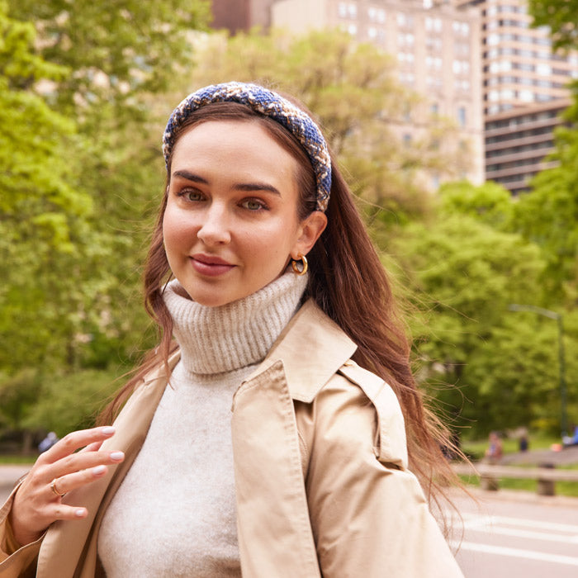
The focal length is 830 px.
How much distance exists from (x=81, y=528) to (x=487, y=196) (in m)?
46.1

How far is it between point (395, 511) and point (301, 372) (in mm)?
330

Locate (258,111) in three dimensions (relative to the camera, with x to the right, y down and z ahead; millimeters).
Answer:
(-62, -357, 1680)

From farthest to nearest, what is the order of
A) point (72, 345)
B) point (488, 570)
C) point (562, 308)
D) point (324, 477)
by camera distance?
point (562, 308), point (72, 345), point (488, 570), point (324, 477)

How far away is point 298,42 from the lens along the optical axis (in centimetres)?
2478

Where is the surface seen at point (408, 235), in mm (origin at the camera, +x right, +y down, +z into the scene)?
(3741, -1670, 26125)

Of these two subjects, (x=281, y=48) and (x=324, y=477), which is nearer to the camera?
(x=324, y=477)

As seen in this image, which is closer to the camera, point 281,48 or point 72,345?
point 72,345

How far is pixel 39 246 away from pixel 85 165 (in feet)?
6.56

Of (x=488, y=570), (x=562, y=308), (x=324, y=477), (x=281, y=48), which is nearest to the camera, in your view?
(x=324, y=477)

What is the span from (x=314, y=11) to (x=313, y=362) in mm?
79248

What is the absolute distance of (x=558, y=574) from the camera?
10.9 metres

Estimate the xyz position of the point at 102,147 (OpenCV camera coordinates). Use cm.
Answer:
(-323, -246, 1445)

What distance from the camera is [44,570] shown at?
5.81 ft

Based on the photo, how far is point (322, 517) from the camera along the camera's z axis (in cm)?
141

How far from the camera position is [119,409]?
2295 mm

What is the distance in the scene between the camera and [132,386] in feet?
6.95

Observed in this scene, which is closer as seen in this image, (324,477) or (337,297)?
(324,477)

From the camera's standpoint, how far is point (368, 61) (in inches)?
973

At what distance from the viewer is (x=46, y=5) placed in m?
15.4

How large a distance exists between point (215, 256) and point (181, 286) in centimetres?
28

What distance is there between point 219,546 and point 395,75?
26.0 m

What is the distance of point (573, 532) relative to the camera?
1414 centimetres
